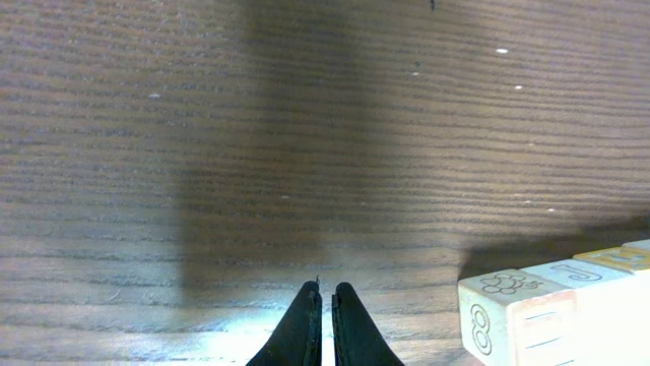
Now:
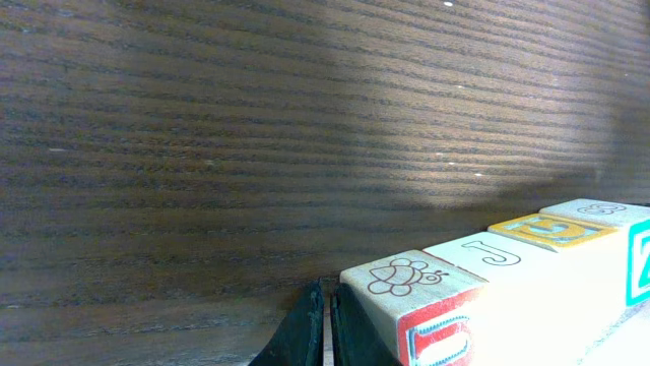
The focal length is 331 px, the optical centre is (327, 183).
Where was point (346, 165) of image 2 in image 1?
[449, 203]
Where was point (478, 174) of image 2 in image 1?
[551, 209]
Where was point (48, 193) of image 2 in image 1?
[280, 221]
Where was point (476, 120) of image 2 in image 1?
[547, 168]
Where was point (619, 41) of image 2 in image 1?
out of view
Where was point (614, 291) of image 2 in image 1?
out of view
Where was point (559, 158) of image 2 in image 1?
[627, 195]
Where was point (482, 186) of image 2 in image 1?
[555, 219]
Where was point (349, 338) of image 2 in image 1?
on the gripper
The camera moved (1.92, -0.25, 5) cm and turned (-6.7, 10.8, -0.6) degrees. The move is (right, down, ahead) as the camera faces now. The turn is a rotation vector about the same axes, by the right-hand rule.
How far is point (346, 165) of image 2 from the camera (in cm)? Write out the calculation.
Match in image 1: (449, 203)
Lens distortion: small
Without the rotation = (449, 203) rotated by (6.7, -10.8, 0.6) degrees = (382, 165)
Parallax in x = 382 − 346 = 36 px
Pixels from centre = 382 − 327 = 55 px
Depth = (focal length × move right − pixels from centre × move ahead) ÷ parallax = (331 × 1.92 − 55 × 5) ÷ 36 = (635.52 − 275) ÷ 36 = 360.52 ÷ 36 = 10.0 cm
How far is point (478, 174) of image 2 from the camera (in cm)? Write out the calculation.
Match in image 1: (551, 209)
Lens distortion: small
Without the rotation = (551, 209) rotated by (6.7, -10.8, 0.6) degrees = (469, 171)
Parallax in x = 469 − 478 = -9 px, too small to triangulate
Depth ≈ 12.0 cm
